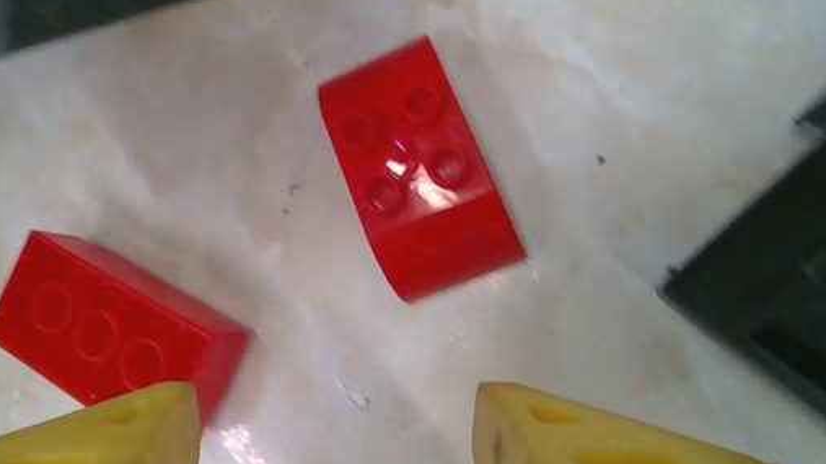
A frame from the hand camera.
In this photo, is the gripper on the left or the right side of the glossy curved-top red lego at x=417, y=168? Left.
Does 0.09 meters of forward motion overshoot the glossy curved-top red lego at x=417, y=168, in terms of where the gripper's fingertips end up? Yes.
Compared with the flat studded red lego at x=113, y=321, which side is the glossy curved-top red lego at x=417, y=168 on in the image, left or right? Right.
Going by the picture alone, is the flat studded red lego at x=113, y=321 up or down from the glossy curved-top red lego at x=417, y=168? One word. Down.
In the direction the gripper is pointing, would moving 0.1 meters take the fingertips beyond the flat studded red lego at x=113, y=321? Yes.
